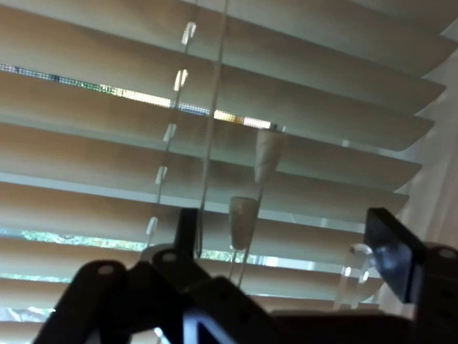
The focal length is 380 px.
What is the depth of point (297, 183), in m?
0.175
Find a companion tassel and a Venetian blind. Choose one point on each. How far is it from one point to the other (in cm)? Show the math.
Companion tassel: pixel (269, 154), depth: about 16.8 cm
Venetian blind: pixel (10, 136), depth: about 14.3 cm
Difference in the image plane: about 10.1 cm
Depth difference = 16.8 - 14.3 = 2.5 cm
Straight-line distance = sqrt(difference in the image plane^2 + depth difference^2) = sqrt(10.1^2 + 2.5^2) = 10.4 cm
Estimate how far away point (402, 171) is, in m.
0.188
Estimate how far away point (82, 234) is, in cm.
15.9
